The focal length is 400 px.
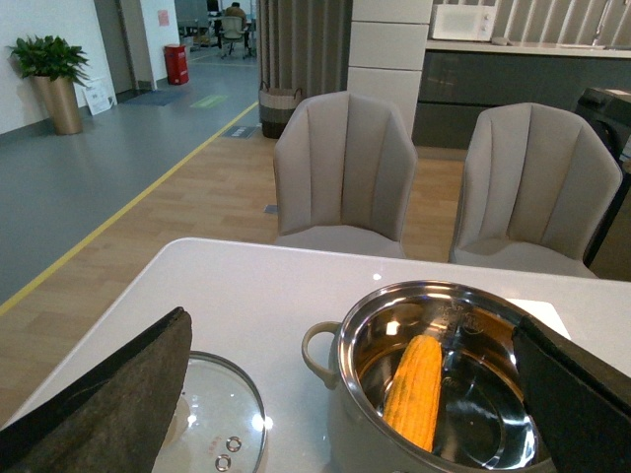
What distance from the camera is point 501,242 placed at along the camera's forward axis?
1413 millimetres

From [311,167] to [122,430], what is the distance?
1.37 m

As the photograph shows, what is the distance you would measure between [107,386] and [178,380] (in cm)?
2.4

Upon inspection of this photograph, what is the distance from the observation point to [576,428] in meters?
0.08

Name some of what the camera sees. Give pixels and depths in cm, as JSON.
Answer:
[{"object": "pot", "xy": [345, 434], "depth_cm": 35.8}]

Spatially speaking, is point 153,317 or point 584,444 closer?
point 584,444

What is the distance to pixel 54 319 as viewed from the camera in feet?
5.56

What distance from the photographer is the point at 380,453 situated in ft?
1.04

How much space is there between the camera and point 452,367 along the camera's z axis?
0.46 meters

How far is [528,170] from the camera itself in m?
1.29

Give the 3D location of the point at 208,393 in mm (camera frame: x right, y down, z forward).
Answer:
(-134, 190, 494)

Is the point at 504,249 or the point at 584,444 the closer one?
the point at 584,444

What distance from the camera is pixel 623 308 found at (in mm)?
676

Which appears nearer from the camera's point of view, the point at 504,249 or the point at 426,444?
the point at 426,444

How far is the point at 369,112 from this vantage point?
1.30 metres

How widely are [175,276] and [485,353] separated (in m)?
0.53

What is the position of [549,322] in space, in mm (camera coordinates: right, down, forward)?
(386, 131, 643)

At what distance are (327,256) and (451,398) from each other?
1.280ft
